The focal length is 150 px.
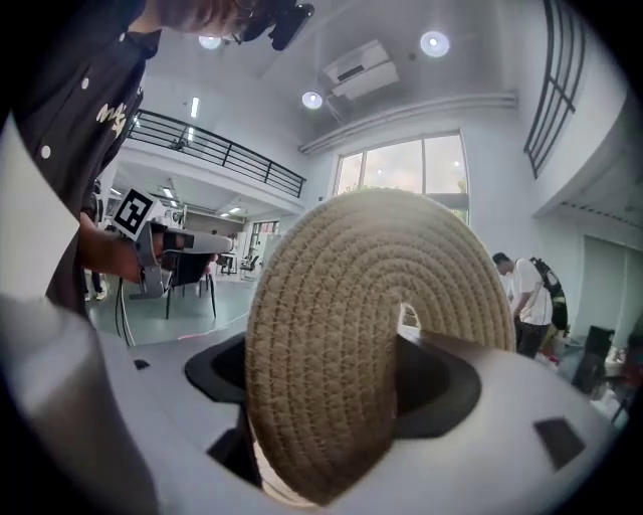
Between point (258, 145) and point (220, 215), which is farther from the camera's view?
point (220, 215)

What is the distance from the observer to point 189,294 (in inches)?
90.62

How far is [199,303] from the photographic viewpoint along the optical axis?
207.9cm

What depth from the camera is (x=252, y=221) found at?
748.3 centimetres

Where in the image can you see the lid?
(402, 293)

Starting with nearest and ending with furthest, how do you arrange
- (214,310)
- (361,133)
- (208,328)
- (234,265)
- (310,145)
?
1. (208,328)
2. (214,310)
3. (361,133)
4. (310,145)
5. (234,265)

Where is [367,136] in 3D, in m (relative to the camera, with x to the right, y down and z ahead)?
(1.113, -3.269, 3.522)

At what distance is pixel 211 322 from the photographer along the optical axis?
1672 millimetres

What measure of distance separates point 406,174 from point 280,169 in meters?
3.721

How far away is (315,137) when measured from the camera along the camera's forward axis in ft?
16.205

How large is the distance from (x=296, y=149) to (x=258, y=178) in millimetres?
1853

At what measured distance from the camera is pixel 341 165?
179.55 inches

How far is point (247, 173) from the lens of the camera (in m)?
3.769

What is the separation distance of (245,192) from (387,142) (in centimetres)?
403.0

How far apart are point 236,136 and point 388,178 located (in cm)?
433.9

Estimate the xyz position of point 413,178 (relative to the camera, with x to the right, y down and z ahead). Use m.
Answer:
(1.979, -1.721, 2.988)

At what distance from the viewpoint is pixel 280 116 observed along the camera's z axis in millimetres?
3886

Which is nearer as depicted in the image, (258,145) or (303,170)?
(258,145)
